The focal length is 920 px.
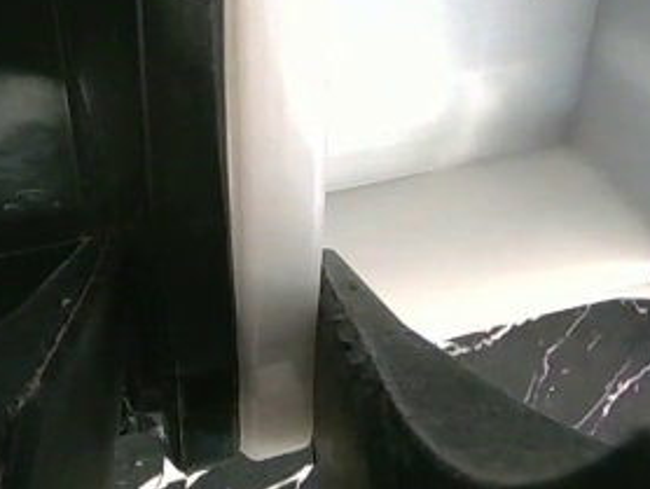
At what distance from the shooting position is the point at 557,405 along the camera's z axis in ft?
1.027

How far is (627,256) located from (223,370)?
0.117 meters

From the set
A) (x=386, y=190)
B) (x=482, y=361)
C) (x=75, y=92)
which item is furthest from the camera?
(x=482, y=361)

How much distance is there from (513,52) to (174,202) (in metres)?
0.128

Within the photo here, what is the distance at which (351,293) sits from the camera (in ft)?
0.385

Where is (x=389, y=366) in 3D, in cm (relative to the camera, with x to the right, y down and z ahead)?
(0.6, 1.2, 9.4)

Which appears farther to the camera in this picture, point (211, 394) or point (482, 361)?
point (482, 361)

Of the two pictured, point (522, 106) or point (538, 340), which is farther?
point (538, 340)

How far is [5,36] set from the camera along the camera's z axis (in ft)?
0.535

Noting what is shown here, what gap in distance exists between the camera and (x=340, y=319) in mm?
110

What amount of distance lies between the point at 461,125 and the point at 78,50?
0.316 ft

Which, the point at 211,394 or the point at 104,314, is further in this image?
the point at 211,394

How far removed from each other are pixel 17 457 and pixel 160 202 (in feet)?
0.162

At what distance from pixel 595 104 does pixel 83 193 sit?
122 millimetres

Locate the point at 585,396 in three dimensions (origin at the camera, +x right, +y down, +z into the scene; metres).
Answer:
(0.084, 0.049, 0.316)

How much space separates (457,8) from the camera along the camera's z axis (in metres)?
0.200

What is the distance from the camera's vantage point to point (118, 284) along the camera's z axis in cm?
12.5

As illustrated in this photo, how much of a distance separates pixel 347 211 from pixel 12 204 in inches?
2.99

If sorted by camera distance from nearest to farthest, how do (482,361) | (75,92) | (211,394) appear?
(211,394) < (75,92) < (482,361)

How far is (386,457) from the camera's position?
6.6cm

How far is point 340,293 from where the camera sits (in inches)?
4.61

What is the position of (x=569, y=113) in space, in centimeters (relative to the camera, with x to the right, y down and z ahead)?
(5.9, -3.2, 23.0)

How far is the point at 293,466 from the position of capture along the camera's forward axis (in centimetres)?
28.0
